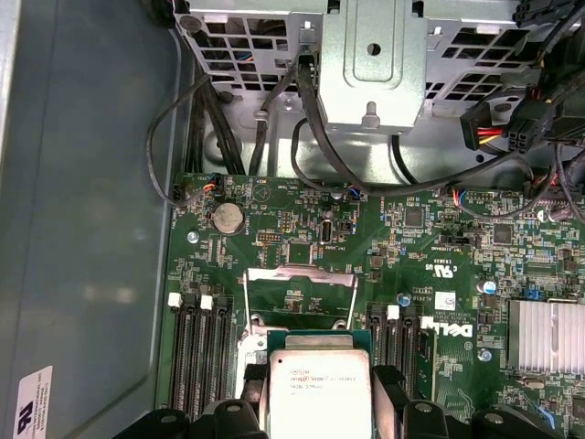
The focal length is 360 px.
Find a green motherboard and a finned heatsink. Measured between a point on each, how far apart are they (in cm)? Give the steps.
Green motherboard: pixel (411, 255), depth: about 23.8 cm
Finned heatsink: pixel (547, 329), depth: about 22.3 cm
Offset in the image plane: about 9.2 cm
Depth offset = 23.8 - 22.3 = 1.5 cm
Straight-line distance = sqrt(offset in the image plane^2 + depth offset^2) = sqrt(9.2^2 + 1.5^2) = 9.3 cm
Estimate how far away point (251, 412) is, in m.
0.104
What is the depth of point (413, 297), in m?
0.236
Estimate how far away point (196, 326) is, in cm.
23.5
